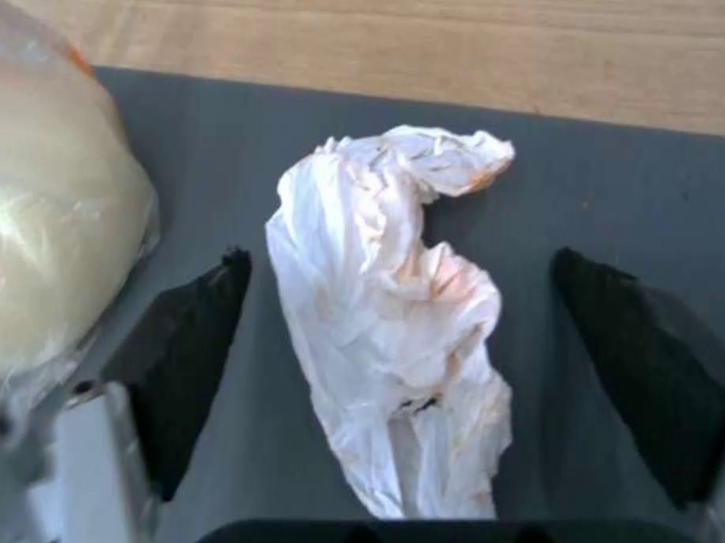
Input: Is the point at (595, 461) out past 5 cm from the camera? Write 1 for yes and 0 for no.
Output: 1
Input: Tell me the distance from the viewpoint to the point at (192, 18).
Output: approximately 15.9 cm
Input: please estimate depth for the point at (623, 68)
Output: approximately 13.4 cm
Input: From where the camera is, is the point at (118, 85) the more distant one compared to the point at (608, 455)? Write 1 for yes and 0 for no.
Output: 1
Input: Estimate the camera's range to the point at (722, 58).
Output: approximately 13.1 cm
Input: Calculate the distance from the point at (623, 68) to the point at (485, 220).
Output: approximately 6.9 cm
